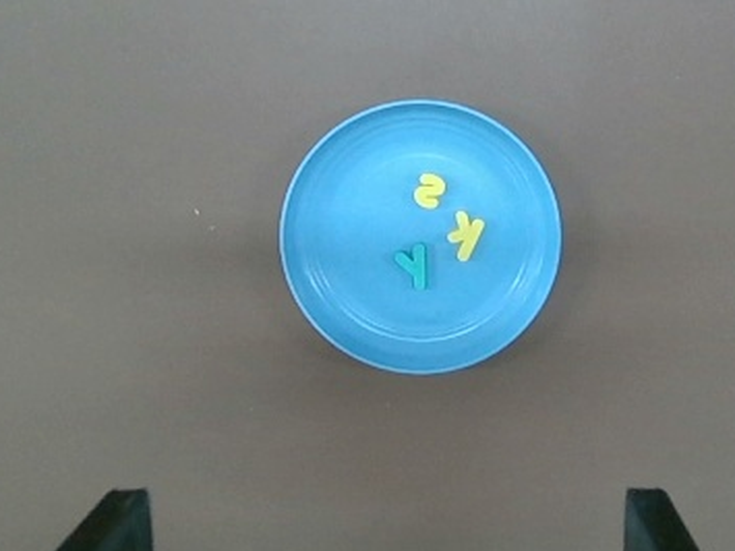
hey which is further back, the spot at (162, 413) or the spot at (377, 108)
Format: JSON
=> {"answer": "spot at (162, 413)"}
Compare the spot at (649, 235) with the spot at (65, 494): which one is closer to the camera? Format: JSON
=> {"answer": "spot at (649, 235)"}
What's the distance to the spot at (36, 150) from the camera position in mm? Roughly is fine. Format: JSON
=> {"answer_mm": 595}
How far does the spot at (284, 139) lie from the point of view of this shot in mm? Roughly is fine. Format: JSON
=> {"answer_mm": 579}
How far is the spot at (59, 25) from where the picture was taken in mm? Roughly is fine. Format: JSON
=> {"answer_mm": 571}
